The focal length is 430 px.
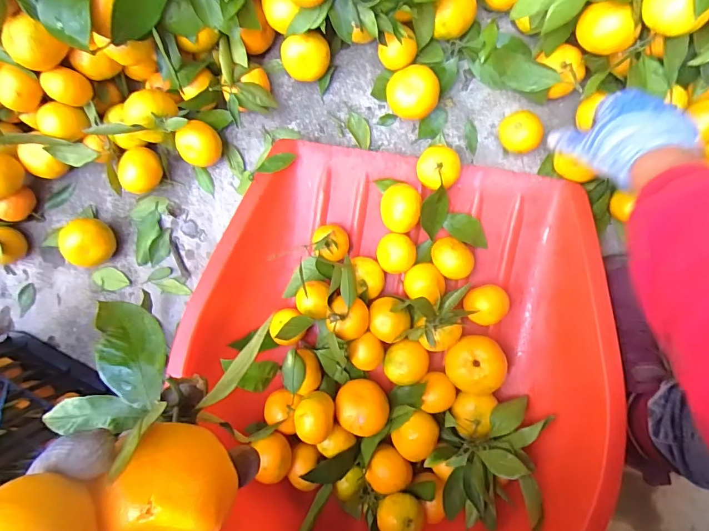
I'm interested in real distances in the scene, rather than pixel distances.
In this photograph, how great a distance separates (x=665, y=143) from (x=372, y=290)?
1.046 ft

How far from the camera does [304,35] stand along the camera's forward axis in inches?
19.63

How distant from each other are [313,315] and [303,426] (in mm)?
129

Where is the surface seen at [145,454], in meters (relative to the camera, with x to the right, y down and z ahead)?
(-0.084, 0.077, 0.174)

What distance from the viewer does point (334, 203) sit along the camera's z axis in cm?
55.3

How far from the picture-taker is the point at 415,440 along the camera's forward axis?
20.55 inches

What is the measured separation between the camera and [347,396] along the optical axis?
52.5 cm

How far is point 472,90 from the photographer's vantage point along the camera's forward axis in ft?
1.762

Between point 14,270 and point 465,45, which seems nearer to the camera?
point 465,45

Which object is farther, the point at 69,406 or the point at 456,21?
the point at 456,21

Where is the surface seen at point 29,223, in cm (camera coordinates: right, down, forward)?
(-46.9, -6.1, 62.3)

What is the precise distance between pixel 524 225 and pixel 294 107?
329 millimetres

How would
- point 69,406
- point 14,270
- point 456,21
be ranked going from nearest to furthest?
point 69,406, point 456,21, point 14,270

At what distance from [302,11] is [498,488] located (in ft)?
1.910

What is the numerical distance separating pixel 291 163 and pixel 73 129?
29.3cm

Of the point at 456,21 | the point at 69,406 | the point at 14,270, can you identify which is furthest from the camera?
the point at 14,270

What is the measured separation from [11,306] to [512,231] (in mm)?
716

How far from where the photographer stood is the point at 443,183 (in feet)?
1.623

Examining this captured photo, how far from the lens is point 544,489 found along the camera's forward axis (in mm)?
473

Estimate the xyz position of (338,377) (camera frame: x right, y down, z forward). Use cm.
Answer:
(-2.1, 14.6, 56.2)

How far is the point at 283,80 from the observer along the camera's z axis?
0.562 meters

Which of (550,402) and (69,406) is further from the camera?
(550,402)

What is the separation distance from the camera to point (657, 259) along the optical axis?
0.973 ft
